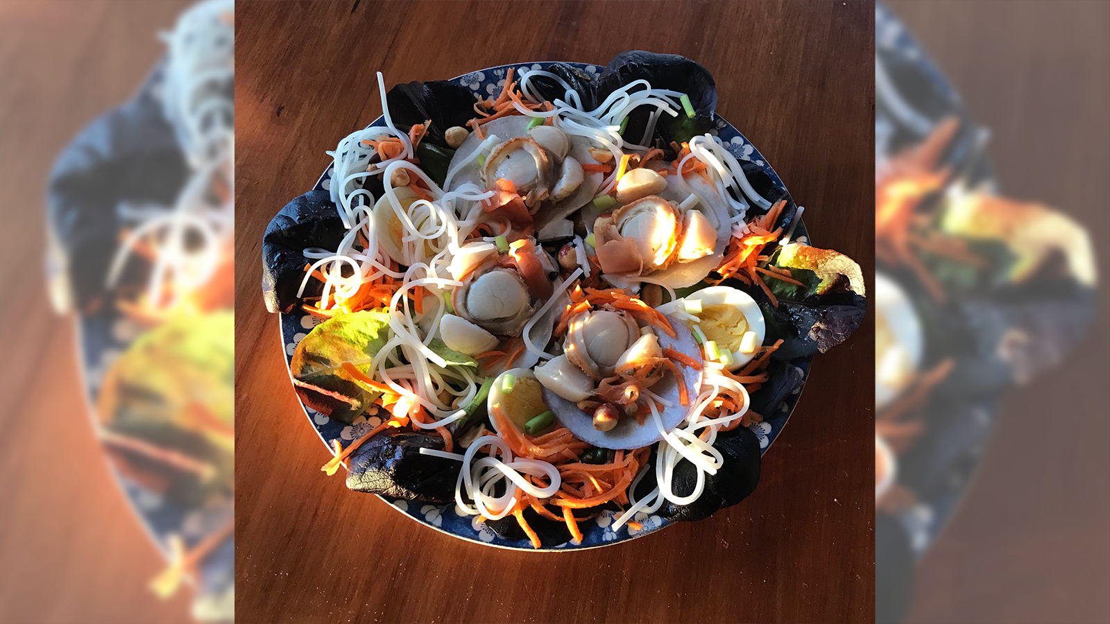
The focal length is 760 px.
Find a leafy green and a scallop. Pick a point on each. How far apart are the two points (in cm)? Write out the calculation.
Leafy green: at (331, 359), depth ≈ 40.1 cm
Scallop: at (494, 301), depth ≈ 41.3 cm
Gap across the image ≈ 9.0 cm
Depth gap = 41.3 − 40.1 = 1.2 cm
Total distance = √(gap across the image² + depth gap²) = √(9.0² + 1.2²) = 9.1 cm
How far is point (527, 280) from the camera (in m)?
0.426
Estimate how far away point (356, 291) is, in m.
0.416
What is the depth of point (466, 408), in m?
0.409
